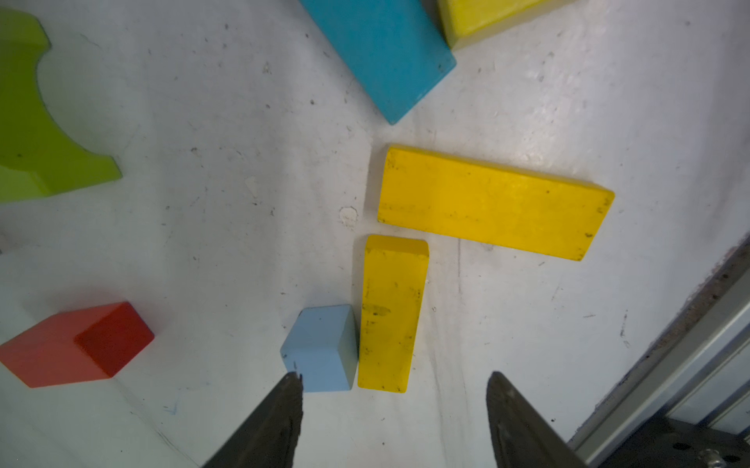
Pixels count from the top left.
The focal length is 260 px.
sideways and vertical correction to aim the gripper at the small yellow wooden block at 397,259 in cm? Number only. Count left and up as positive. Answer: (-0.4, 2.6)
Should the TCP slide left or right to align with the red block at 79,346? Answer: left
Robot self-check: advance 7.9 centimetres in gripper direction; still short of the red block at 79,346? Answer yes or no. Answer: No
How much do the fingers need to go left or right to get in line with the light blue cube at 318,348 in cm? Number only. Use signs: + is left. Answer: 3.2
how far do the fingers have to go forward to get to the small yellow wooden block at 397,259
Use cm. Number only. Answer: 3.7
